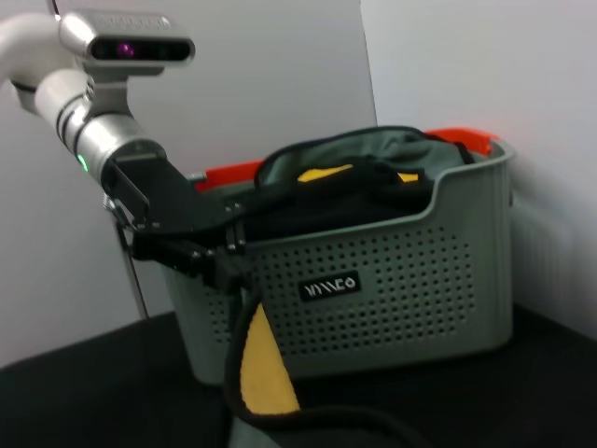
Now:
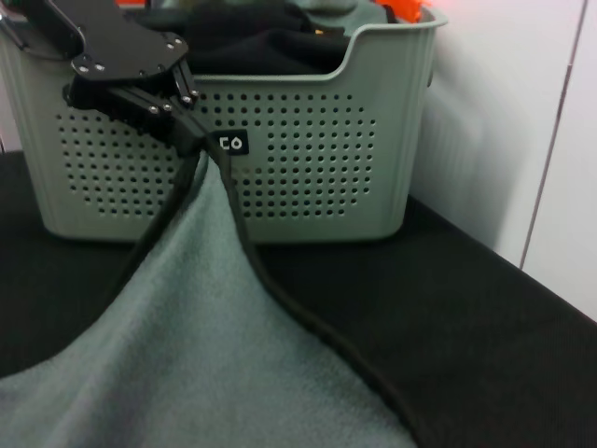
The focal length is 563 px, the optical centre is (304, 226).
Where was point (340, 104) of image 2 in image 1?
[434, 236]
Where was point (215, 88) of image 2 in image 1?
[326, 241]
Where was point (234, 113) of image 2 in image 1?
[345, 258]
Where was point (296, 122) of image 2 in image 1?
[398, 257]
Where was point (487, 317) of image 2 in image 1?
out of view
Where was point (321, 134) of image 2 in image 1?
[422, 264]
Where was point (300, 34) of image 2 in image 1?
[391, 186]
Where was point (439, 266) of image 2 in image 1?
[558, 369]
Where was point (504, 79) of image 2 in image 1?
[580, 187]
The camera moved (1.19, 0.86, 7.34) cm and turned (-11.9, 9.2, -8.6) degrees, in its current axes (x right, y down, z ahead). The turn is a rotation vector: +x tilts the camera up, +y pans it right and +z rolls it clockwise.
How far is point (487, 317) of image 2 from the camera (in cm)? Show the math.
Same point in image 1: out of view, so can't triangulate
Depth ≈ 43.3 cm
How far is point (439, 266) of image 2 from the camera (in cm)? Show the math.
Same point in image 1: (558, 369)
Lens distortion: small
With the camera's turn undone = (558, 369) rotated by (11.9, -9.2, 8.6) degrees = (436, 272)
Shift in y = 272 - 266 = 6 px, too small to triangulate
Depth ≈ 49.6 cm
